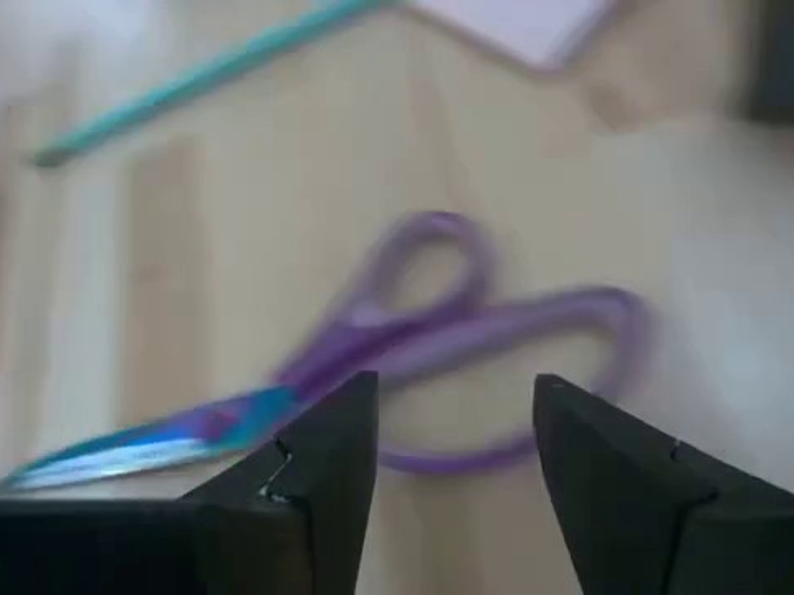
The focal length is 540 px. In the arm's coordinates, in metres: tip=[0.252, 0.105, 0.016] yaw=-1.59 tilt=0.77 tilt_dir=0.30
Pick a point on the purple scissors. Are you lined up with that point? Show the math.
Purple scissors: at (399, 344)
Going straight down, the gripper lands at: (488, 419)
Offset right in the picture ~ -0.024 m
Offset up in the picture ~ 0.022 m
Picture right, in the arm's axes = (cos(yaw), sin(yaw)) = (cos(-1.59), sin(-1.59)) = (-0.019, -1.000)
Picture up, in the arm's axes = (-sin(yaw), cos(yaw)) = (1.000, -0.019)
Move = offset right * picture right + offset up * picture up = -0.024 * (-0.019, -1.000) + 0.022 * (1.000, -0.019) = (0.022, 0.024) m
New position = tip + move = (0.252, 0.105) + (0.022, 0.024) = (0.274, 0.129) m
Distance to move = sqrt(0.022**2 + 0.024**2) = 0.033 m
Lined up (within 0.02 m)? 0.033 >= 0.02, so no
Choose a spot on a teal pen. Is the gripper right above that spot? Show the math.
Teal pen: at (285, 35)
Going straight down, the gripper lands at: (488, 419)
Offset right in the picture ~ -0.075 m
Offset up in the picture ~ 0.159 m
Picture right, in the arm's axes = (cos(yaw), sin(yaw)) = (cos(-1.59), sin(-1.59)) = (-0.019, -1.000)
Picture up, in the arm's axes = (-sin(yaw), cos(yaw)) = (1.000, -0.019)
Move = offset right * picture right + offset up * picture up = -0.075 * (-0.019, -1.000) + 0.159 * (1.000, -0.019) = (0.160, 0.072) m
New position = tip + move = (0.252, 0.105) + (0.160, 0.072) = (0.412, 0.177) m
Distance to move = sqrt(0.160**2 + 0.072**2) = 0.175 m
Lined up (within 0.02 m)? 0.175 >= 0.02, so no
